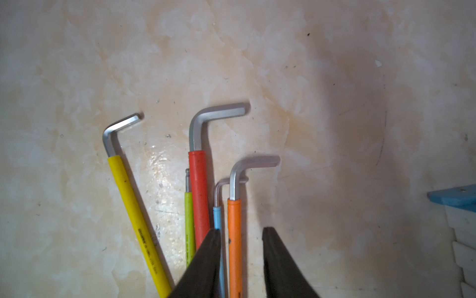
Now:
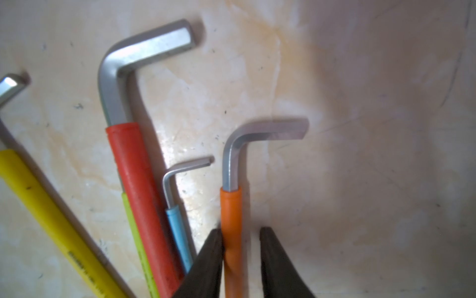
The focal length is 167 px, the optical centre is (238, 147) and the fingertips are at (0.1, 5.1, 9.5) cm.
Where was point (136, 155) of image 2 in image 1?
[202, 169]
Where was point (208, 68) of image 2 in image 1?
[248, 126]
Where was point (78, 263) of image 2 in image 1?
[142, 238]
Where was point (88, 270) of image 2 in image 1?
[147, 245]
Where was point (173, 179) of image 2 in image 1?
[220, 188]
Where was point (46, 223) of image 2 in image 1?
[129, 206]
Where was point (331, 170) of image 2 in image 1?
[314, 195]
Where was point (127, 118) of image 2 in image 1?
[201, 148]
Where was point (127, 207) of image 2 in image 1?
[187, 202]
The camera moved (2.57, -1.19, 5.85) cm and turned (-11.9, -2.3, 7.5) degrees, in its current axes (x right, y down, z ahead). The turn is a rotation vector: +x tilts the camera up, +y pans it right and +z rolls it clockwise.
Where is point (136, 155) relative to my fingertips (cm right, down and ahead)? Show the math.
In image 1: (202, 169)
Lens distortion: small
Without the rotation = (202, 169) rotated by (11.9, 2.3, -7.5) degrees = (210, 138)
Parallax in x = 210 - 136 = 74 px
Pixels from centre = 210 - 238 = -28 px
Depth = (focal length * move right - pixels from centre * move ahead) / parallax = (167 * 2.57 - (-28) * 5.85) / 74 = (429.19 - (-163.8)) / 74 = 592.99 / 74 = 8.0 cm
Right of the camera = (x - centre x) * depth / focal length = (136 - 238) * 8.0 / 167 = -4.9 cm
Down from the camera = (y - centre y) * depth / focal length = (155 - 147) * 8.0 / 167 = 0.4 cm
Offset = (right, down, depth) - fingertips = (-4.9, 0.4, 8.0) - (0.1, 5.1, 9.5) = (-5.0, -4.7, -1.5) cm
Is that point where the fingertips would close? no
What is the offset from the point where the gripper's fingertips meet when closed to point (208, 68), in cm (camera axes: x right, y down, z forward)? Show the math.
In image 1: (248, 126)
Lens distortion: small
Without the rotation = (248, 126) rotated by (11.9, 2.3, -7.5) degrees = (250, 88)
Parallax in x = 250 - 208 = 42 px
Pixels from centre = 250 - 238 = 12 px
Depth = (focal length * move right - pixels from centre * move ahead) / parallax = (167 * 2.57 - 12 * 5.85) / 42 = (429.19 - 70.2) / 42 = 358.99 / 42 = 8.5 cm
Right of the camera: about -1.6 cm
Down from the camera: about -3.7 cm
Offset = (right, down, depth) - fingertips = (-1.6, -3.7, 8.5) - (0.1, 5.1, 9.5) = (-1.7, -8.8, -1.0) cm
Is that point where the fingertips would close? no
